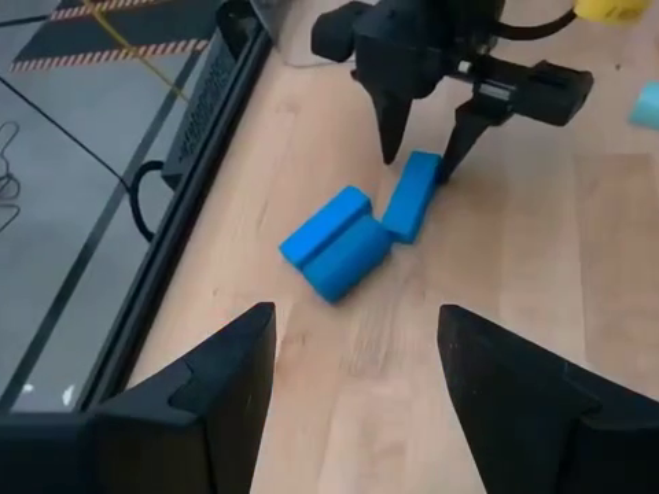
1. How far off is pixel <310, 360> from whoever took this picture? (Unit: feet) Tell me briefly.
About 1 foot.
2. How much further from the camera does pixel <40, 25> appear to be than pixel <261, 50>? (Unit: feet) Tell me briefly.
8 feet, approximately.
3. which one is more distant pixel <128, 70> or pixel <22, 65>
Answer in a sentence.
Pixel <22, 65> is further away.
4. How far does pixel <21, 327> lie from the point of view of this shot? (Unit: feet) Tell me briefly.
Close to 5 feet.
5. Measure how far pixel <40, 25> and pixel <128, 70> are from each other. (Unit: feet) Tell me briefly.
Looks like 4 feet.
